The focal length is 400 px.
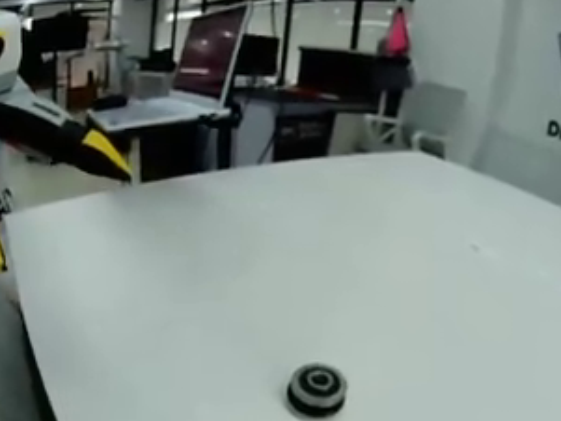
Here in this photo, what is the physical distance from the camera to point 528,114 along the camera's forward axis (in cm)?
209.1

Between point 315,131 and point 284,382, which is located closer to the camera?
point 284,382

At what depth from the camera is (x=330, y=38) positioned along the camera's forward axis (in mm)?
3818

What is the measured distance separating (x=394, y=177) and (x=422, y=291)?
50.2cm

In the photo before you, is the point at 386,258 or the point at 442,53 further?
the point at 442,53

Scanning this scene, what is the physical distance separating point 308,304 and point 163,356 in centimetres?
15.7

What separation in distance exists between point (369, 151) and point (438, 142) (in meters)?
0.481

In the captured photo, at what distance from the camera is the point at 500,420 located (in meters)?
0.251

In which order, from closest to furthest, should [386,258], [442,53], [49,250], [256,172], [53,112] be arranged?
[53,112] → [49,250] → [386,258] → [256,172] → [442,53]

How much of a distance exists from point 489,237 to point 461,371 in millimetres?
377

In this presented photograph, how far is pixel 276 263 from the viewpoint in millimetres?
460

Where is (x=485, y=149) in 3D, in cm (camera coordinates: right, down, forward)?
(69.6, -22.1, 120.8)

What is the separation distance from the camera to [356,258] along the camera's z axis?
0.493 m

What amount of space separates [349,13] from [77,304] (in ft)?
12.949

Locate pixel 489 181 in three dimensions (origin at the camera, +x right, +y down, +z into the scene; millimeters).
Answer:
(592, -93, 1010)

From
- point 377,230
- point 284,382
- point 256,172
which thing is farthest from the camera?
point 256,172

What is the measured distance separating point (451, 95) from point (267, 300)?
2277mm

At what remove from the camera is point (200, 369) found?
0.289 m

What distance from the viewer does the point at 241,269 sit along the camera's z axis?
44.1 centimetres

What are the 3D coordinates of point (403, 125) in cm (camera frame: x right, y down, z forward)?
(82.1, -58.3, 252.6)

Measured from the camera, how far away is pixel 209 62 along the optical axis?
83.6cm

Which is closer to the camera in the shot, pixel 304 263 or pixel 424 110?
pixel 304 263

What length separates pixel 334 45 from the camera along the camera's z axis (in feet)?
12.510
